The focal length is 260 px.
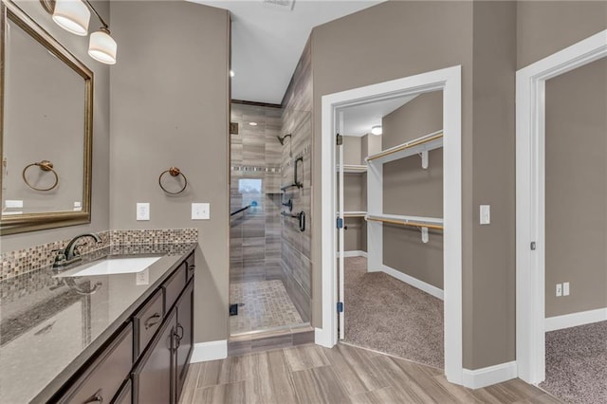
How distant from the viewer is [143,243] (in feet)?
6.39

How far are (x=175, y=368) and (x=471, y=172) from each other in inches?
85.0

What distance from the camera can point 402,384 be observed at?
1.76 meters

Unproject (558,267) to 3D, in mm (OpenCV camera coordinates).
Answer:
(2441, 632, 2473)

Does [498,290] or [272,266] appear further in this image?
[272,266]

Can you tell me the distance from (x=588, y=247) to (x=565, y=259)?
32 cm

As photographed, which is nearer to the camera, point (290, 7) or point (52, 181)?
point (52, 181)

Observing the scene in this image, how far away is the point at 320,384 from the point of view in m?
1.76

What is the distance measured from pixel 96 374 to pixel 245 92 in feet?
11.9

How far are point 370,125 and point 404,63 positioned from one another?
117 inches

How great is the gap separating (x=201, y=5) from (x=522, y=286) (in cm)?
321

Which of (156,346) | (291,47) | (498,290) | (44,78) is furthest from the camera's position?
(291,47)

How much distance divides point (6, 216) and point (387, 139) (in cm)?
434

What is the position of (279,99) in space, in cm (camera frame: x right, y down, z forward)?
(-37, -156, 390)

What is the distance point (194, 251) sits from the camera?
2.05 meters

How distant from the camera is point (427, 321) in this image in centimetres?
262

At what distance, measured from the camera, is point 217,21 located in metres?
2.13

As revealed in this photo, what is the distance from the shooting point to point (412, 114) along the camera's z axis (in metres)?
3.69

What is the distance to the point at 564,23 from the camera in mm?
1558

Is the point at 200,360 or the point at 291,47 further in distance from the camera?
the point at 291,47

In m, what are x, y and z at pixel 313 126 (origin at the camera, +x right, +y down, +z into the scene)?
(0.09, -0.68, 2.32)

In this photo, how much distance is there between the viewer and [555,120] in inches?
93.8

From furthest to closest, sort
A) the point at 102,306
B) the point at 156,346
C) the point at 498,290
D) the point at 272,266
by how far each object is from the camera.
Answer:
1. the point at 272,266
2. the point at 498,290
3. the point at 156,346
4. the point at 102,306
